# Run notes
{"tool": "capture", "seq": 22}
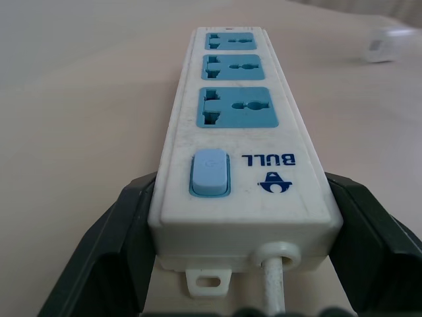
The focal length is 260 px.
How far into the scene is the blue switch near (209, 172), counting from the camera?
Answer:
Approximately 8.1 centimetres.
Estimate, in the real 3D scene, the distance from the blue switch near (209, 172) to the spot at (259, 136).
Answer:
Approximately 2.7 centimetres.
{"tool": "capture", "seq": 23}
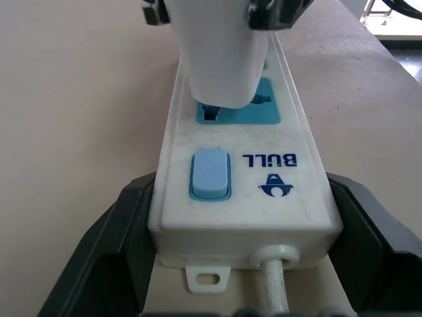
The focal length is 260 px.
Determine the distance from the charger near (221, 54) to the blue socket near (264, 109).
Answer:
Approximately 4.3 centimetres.
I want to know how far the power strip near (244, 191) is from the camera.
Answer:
Approximately 8.3 centimetres.
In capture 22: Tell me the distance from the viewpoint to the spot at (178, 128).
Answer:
Approximately 10.4 centimetres.
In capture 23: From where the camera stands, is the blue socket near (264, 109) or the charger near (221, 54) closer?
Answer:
The charger.
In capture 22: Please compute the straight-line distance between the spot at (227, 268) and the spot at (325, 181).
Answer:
Approximately 4.3 centimetres.
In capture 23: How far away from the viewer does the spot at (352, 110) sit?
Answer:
Approximately 16.9 centimetres.
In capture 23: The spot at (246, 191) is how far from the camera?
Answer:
Approximately 8.4 centimetres.
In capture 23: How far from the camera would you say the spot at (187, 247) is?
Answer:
Approximately 8.3 centimetres.
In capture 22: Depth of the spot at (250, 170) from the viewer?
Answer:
Approximately 8.5 centimetres.
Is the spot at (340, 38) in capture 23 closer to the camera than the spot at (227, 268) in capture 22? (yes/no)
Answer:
No.
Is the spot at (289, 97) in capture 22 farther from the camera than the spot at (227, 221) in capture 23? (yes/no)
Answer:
Yes.
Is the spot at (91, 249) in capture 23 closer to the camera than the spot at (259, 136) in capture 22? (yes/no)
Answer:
Yes.
